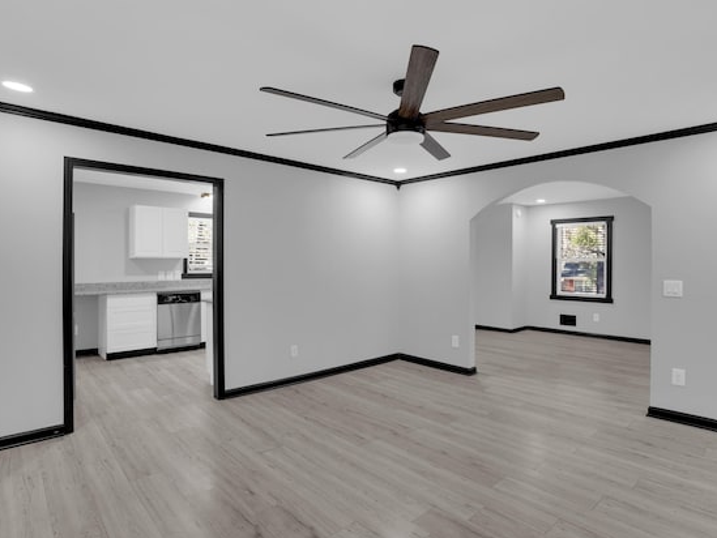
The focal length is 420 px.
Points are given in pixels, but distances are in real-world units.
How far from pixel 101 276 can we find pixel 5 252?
11.1ft

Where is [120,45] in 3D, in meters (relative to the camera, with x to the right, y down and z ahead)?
(-1.22, -1.16, 2.20)

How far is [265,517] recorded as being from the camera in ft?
7.38

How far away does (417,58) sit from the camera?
5.45ft

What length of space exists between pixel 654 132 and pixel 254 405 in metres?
4.34

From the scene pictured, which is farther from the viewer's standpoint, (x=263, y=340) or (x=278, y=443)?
(x=263, y=340)

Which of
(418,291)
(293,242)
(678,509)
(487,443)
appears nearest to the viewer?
(678,509)

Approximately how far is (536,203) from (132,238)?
686 cm

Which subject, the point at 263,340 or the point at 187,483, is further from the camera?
the point at 263,340

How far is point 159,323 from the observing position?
20.1ft

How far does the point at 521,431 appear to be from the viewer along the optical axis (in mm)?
3288

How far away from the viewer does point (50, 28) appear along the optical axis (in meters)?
2.07

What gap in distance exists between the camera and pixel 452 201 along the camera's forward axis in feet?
16.6

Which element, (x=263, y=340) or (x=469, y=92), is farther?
(x=263, y=340)

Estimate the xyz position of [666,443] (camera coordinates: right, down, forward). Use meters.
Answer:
(2.32, 1.31, 3.03)

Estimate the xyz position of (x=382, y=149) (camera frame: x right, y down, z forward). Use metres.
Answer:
(0.23, -1.16, 4.02)

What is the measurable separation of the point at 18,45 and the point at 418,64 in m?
2.10

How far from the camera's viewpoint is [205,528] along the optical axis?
2.17 m

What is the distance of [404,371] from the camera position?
5149mm

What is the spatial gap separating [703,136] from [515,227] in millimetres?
4552

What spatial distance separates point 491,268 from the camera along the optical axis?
8.05 metres

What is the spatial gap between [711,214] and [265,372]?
4316 mm

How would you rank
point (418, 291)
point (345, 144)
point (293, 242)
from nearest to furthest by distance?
point (345, 144) → point (293, 242) → point (418, 291)
